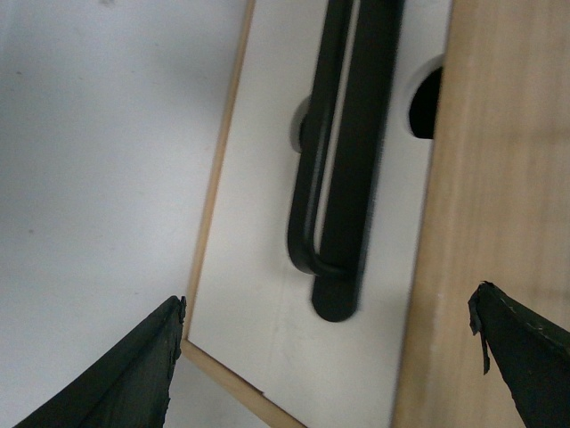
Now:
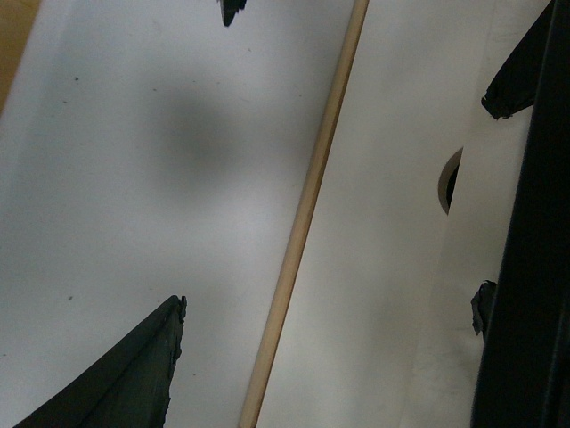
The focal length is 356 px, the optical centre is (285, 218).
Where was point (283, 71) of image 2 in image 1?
[188, 66]
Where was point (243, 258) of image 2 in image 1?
[168, 211]
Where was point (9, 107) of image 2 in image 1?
out of view
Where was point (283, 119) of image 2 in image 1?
[191, 103]
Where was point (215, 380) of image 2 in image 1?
[155, 306]
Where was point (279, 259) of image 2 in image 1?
[198, 212]
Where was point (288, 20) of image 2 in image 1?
[187, 27]
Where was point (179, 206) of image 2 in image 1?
[111, 172]
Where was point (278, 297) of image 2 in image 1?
[198, 239]
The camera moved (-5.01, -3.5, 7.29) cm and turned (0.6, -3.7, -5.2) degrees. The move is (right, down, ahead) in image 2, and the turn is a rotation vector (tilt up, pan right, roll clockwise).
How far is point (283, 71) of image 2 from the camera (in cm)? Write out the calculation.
Same point in image 1: (188, 66)
Lens distortion: small
Without the rotation = (188, 66) rotated by (-0.6, 3.7, 5.2) degrees = (226, 66)
Shift in x = 226 - 283 = -57 px
Pixels from centre = 226 - 285 = -59 px
Depth = (focal length × move right - pixels from centre × move ahead) / shift = (356 × (-5.01) - (-59) × 7.29) / (-57) = (-1783.56 - (-430.11)) / (-57) = -1353.45 / (-57) = 23.7 cm
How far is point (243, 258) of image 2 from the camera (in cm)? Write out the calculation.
Same point in image 1: (168, 211)
Lens distortion: small
Without the rotation = (168, 211) rotated by (-0.6, 3.7, 5.2) degrees = (194, 205)
Shift in y = 205 - 258 = -53 px
Pixels from centre = 205 - 218 = -13 px
Depth = (focal length × move down - pixels from centre × move ahead) / shift = (356 × (-3.5) - (-13) × 7.29) / (-53) = (-1246 - (-94.77)) / (-53) = -1151.23 / (-53) = 21.7 cm
